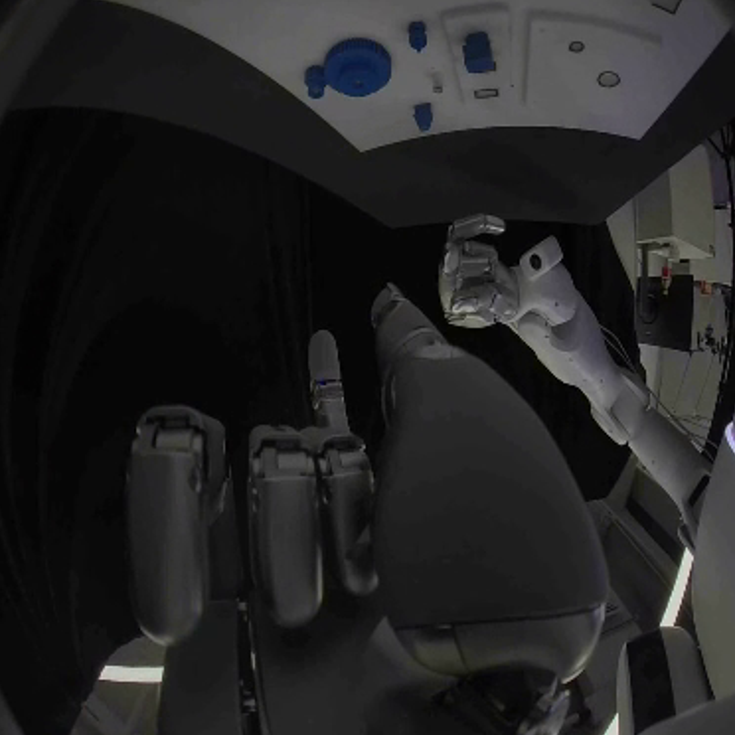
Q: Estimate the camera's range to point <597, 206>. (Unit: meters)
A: ~0.393 meters
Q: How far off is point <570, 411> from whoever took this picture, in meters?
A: ~1.040 meters
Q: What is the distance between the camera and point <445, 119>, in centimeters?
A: ~27.2 centimeters
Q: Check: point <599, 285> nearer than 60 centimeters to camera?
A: no
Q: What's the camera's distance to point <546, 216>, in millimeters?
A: ~536 millimeters
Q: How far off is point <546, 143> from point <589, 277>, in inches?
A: ~43.2 inches
